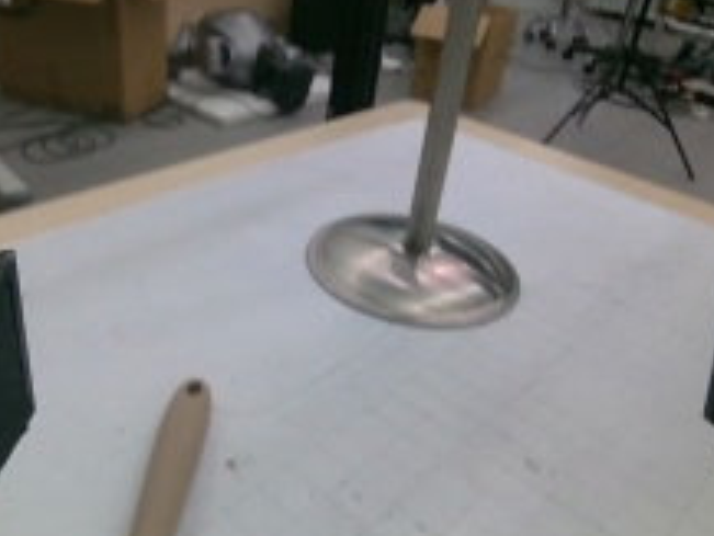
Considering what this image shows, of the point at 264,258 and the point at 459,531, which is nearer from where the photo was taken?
the point at 459,531

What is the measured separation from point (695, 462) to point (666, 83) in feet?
11.70

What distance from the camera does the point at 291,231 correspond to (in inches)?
20.90

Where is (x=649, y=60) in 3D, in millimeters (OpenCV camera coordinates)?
(1378, -985, 3465)

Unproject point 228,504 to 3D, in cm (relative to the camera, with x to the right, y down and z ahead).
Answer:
(-5.6, 10.2, 30.9)

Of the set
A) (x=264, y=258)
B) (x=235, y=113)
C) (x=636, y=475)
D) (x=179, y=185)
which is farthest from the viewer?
(x=235, y=113)

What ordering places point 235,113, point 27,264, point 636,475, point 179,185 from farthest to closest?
point 235,113
point 179,185
point 27,264
point 636,475

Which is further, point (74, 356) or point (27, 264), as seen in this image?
point (27, 264)

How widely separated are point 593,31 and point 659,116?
5.099 ft

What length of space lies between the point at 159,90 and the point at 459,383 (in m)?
2.34

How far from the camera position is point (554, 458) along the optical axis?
364 mm

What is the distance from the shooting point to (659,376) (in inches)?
17.25

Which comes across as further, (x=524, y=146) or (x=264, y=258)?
(x=524, y=146)

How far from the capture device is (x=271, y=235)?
52.3cm

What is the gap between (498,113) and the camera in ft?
9.79

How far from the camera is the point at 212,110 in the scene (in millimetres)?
2494

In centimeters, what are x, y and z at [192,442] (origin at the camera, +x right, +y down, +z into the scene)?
(-7.5, 7.9, 32.0)

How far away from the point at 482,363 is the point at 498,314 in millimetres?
55

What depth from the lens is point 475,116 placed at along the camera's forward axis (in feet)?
9.57

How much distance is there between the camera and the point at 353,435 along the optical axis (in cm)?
35.7

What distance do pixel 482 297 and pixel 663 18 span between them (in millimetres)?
4102

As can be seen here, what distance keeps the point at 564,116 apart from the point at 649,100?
2.037ft

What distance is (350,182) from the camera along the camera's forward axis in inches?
24.62
